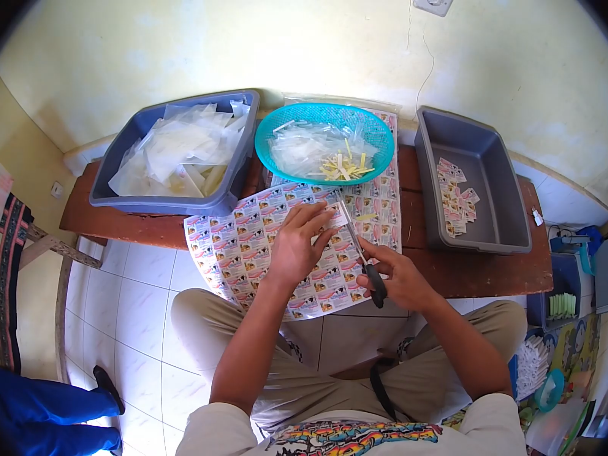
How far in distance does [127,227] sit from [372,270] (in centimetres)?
70.5

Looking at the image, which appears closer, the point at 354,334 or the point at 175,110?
the point at 175,110

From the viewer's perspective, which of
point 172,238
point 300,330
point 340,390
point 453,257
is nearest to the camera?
point 340,390

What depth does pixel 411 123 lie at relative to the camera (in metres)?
0.596

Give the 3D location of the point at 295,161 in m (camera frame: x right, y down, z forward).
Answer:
(-0.020, -0.151, 0.514)

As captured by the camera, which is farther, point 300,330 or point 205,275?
point 300,330

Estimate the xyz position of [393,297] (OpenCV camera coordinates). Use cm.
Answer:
(13.4, 10.3, 32.0)

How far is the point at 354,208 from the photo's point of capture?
1.796ft

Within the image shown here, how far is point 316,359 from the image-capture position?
688 mm

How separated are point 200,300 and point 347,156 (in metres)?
0.455

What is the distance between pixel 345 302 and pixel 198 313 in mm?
291

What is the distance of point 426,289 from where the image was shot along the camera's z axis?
1.034 feet

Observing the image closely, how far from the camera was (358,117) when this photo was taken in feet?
1.845

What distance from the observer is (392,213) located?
536 millimetres

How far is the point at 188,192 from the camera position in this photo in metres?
0.490

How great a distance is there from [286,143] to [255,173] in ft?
0.429

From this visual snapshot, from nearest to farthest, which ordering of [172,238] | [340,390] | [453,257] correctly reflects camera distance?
[340,390] < [453,257] < [172,238]

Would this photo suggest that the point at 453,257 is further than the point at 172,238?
No

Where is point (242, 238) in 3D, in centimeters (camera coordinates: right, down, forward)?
(-14.3, 2.3, 52.9)

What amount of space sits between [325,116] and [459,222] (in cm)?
45.2

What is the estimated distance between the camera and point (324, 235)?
15.90 inches

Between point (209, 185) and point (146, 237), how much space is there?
0.902 ft

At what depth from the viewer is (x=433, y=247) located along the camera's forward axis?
0.504m
